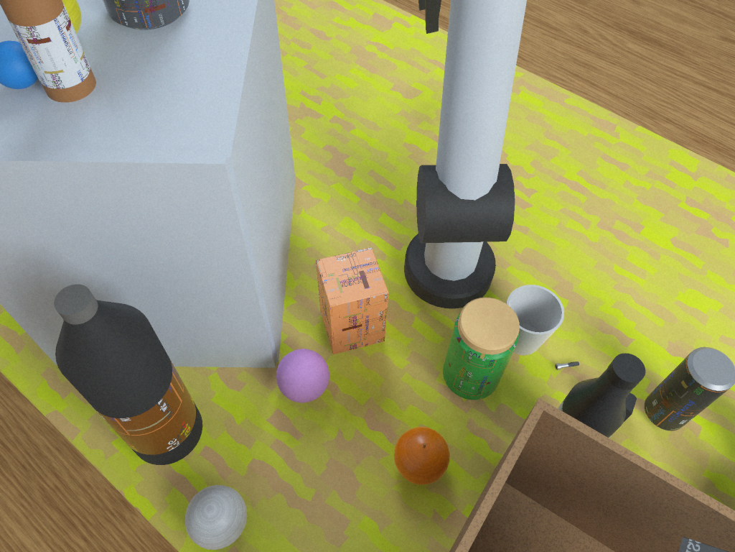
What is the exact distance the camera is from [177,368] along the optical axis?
0.826 meters

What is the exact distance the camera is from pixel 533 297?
0.825 meters

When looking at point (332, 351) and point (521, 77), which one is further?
point (521, 77)

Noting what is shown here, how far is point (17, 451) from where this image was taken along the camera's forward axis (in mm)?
1645

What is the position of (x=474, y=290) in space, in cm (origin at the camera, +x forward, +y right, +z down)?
(85.9, 14.6, 1.9)

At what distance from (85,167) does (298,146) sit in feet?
1.857

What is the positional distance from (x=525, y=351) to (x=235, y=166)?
18.77 inches

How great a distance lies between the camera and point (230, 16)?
619 millimetres

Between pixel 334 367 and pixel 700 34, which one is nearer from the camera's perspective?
pixel 334 367

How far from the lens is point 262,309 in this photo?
0.711m

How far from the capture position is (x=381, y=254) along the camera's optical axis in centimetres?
93.3

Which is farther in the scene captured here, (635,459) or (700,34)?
(700,34)

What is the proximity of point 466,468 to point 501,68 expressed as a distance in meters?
0.460

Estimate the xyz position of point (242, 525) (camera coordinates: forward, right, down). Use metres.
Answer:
(0.680, -0.136, 0.270)

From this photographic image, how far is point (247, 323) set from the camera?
730 millimetres

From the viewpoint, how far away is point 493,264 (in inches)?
34.78

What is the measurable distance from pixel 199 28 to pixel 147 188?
18.2 centimetres
